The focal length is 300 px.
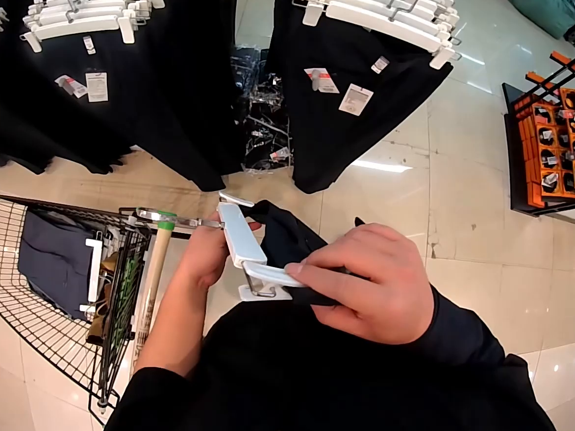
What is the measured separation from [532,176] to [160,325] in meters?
2.298

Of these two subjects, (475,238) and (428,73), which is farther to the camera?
(475,238)

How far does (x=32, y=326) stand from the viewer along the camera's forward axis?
660mm

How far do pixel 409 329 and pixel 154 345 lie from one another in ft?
1.114

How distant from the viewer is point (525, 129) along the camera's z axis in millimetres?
1610

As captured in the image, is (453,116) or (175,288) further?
(453,116)

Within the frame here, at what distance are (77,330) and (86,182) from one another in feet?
3.218

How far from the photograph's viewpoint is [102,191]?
1.486 m

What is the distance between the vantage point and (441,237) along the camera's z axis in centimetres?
156.6

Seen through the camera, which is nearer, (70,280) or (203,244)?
(203,244)

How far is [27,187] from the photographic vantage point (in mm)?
1330

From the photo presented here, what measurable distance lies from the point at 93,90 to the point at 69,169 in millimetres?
1265

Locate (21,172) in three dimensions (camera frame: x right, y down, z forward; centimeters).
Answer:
(-173.9, -30.7, 139.1)

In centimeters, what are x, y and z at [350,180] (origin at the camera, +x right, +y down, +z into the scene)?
(32.9, -18.4, 156.5)

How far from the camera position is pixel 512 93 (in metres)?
1.737

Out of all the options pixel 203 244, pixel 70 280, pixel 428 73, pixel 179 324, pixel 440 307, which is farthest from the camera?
pixel 70 280

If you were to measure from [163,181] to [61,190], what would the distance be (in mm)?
668

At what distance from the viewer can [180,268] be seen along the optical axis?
408mm

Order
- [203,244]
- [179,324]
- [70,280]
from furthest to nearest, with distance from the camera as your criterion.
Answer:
1. [70,280]
2. [203,244]
3. [179,324]

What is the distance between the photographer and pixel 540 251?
1568mm

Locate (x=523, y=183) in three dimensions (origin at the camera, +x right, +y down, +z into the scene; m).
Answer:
(1.623, -0.238, 1.607)

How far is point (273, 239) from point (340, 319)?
5.63 inches

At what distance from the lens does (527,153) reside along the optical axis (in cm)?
160.2
